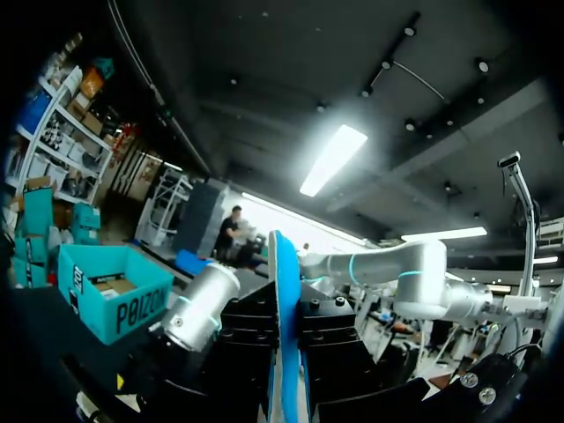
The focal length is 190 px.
The surface at x=224, y=132 is at a depth of 3.2 metres.
The camera sees the surface at x=271, y=118 at a depth of 2.5 metres.
The camera sees the surface at x=256, y=282 at a depth of 2.1 metres.
The z-distance from the camera to the surface at x=207, y=178 is 4.7 metres.
Seen from the camera, the surface at x=375, y=217 lies at a depth of 4.2 metres.
Between the surface at x=271, y=118 and the surface at x=256, y=282, the distance is 2.2 metres.
Along the camera's viewing axis, the surface at x=251, y=71 is 1.7 metres out.
